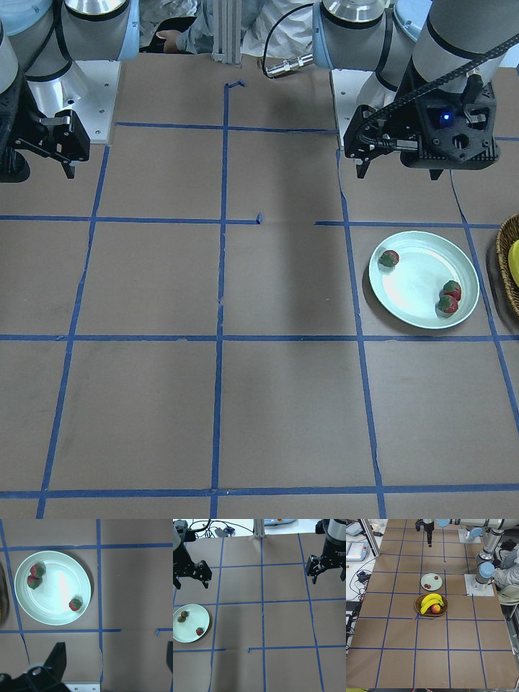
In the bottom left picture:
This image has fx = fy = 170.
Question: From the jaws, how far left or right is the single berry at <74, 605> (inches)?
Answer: 3.7 inches left

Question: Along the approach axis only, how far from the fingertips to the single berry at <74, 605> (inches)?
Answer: 11.0 inches

